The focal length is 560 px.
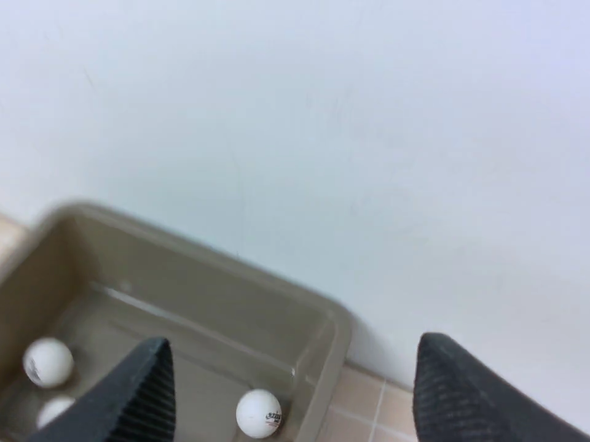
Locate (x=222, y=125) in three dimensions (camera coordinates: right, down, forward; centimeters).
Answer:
(-5.3, -7.0, 40.5)

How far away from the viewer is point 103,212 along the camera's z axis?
1.710 feet

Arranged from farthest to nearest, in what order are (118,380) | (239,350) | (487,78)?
(239,350), (487,78), (118,380)

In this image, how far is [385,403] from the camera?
0.54 metres

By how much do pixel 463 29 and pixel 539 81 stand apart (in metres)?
0.05

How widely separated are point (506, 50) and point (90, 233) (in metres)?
0.40

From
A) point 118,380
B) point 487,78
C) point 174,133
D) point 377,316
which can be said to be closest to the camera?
point 118,380

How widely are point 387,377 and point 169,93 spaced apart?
0.34m

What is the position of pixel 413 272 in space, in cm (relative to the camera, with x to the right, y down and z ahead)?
(9.3, 4.1, 44.1)

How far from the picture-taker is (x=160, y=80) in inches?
15.61

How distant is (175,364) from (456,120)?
351 millimetres

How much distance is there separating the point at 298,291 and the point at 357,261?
0.07 metres

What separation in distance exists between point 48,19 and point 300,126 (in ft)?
0.64

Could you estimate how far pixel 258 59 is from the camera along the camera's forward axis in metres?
0.35

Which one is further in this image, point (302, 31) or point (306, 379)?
point (306, 379)

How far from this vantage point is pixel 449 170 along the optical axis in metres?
0.36

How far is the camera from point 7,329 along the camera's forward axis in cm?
48.3

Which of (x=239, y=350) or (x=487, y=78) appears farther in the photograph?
(x=239, y=350)

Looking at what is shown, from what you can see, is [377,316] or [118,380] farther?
[377,316]

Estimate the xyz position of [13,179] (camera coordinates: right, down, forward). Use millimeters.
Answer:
(-286, -42, 561)

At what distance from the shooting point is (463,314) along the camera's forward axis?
1.482 feet

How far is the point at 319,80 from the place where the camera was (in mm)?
349

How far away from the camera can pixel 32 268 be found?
19.56 inches
